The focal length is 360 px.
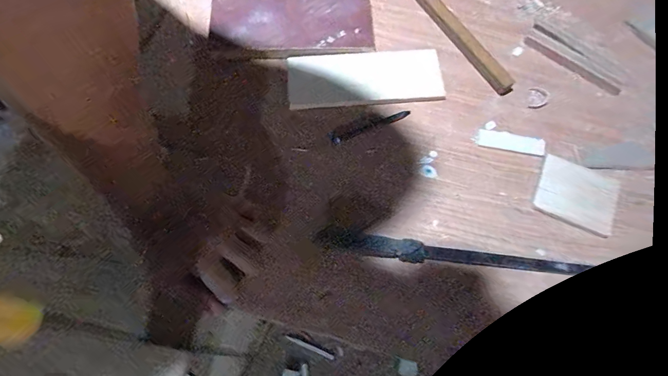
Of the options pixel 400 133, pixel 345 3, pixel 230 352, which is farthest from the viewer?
pixel 230 352

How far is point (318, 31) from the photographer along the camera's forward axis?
457 millimetres

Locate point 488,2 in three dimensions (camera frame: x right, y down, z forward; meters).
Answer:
(0.215, -0.257, 0.495)

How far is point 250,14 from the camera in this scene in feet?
1.545

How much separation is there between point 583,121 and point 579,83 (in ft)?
0.180

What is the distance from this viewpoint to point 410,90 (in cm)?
44.5

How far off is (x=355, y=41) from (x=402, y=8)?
0.102 m

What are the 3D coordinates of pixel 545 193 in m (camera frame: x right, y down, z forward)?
(0.239, 0.007, 0.404)

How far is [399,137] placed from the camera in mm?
432

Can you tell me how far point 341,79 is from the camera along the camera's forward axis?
44.8 centimetres

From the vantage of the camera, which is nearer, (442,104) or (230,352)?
(442,104)

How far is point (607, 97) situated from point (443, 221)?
0.288 meters

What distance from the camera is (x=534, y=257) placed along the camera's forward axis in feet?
1.259

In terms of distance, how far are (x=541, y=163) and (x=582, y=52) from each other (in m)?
0.174

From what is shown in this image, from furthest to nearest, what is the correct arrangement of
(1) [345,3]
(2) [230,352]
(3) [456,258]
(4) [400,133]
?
(2) [230,352]
(1) [345,3]
(4) [400,133]
(3) [456,258]

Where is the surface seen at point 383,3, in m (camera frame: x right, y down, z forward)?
(0.067, -0.253, 0.490)

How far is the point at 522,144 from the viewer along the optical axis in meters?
0.426

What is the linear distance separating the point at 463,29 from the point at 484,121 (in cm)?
12.6

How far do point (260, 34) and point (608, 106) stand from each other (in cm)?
46.1

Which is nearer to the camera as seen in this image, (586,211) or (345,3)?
(586,211)

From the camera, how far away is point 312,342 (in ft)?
3.376

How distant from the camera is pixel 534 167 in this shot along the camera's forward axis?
1.371 feet

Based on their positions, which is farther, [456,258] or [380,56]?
[380,56]
